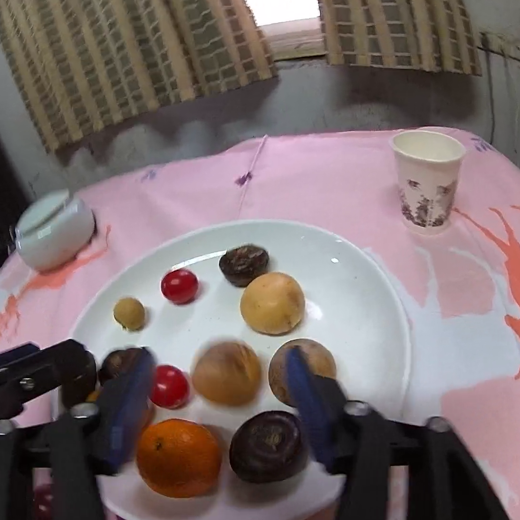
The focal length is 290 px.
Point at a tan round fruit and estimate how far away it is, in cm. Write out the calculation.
Location: (274, 300)
Endpoints: (250, 327), (296, 281)
Size in the image = √((296 - 250)² + (327 - 281)²) = 65 px
True size ≈ 4.4 cm
Distance from the camera = focal length · true size / size in the image = 290 · 4.4 / 65 = 19.6 cm
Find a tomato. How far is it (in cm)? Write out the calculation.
Location: (178, 284)
Endpoints: (161, 286), (198, 286)
Size in the image = 198 - 161 = 37 px
True size ≈ 3.2 cm
Distance from the camera = focal length · true size / size in the image = 290 · 3.2 / 37 = 25.1 cm
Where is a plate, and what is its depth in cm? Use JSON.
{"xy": [353, 312], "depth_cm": 18.9}
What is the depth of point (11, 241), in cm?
113.7
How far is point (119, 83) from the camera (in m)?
0.77
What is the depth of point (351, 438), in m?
0.07
